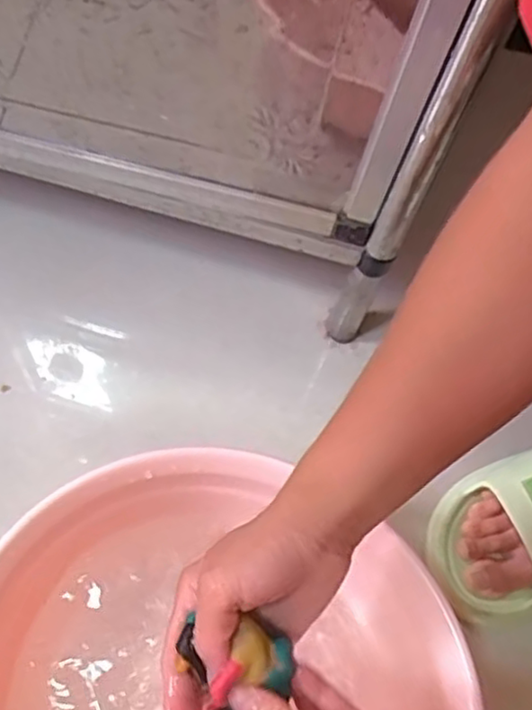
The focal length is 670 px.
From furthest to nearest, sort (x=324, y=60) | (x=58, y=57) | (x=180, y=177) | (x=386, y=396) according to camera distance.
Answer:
(x=180, y=177)
(x=58, y=57)
(x=324, y=60)
(x=386, y=396)

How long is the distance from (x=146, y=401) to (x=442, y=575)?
0.277m

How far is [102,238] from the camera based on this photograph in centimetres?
64.3

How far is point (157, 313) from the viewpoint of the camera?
2.005 ft

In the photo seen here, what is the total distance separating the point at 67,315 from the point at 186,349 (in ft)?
0.368

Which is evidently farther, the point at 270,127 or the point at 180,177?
the point at 180,177

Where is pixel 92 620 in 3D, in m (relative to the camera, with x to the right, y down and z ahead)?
(-0.127, 0.196, 0.457)

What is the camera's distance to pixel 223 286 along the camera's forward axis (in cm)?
63.5

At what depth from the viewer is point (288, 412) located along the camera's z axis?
1.915 feet

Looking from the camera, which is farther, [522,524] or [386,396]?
[522,524]

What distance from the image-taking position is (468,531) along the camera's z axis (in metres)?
0.524

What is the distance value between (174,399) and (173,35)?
28.5 cm

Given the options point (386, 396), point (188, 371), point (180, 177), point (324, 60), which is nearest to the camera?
point (386, 396)

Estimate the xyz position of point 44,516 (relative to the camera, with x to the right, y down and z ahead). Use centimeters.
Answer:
(-14.3, 10.5, 40.5)

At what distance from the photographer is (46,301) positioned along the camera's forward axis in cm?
59.9

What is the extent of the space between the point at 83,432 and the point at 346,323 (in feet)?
0.810

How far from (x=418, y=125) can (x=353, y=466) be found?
0.205 m

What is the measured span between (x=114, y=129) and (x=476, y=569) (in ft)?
1.361

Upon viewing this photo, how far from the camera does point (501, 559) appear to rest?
0.513m

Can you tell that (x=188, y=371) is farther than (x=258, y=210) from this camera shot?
Yes

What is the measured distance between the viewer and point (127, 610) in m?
0.471

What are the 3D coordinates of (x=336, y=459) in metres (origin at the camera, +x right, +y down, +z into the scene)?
(0.034, 0.055, 0.340)

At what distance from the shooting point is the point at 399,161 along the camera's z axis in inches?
17.24
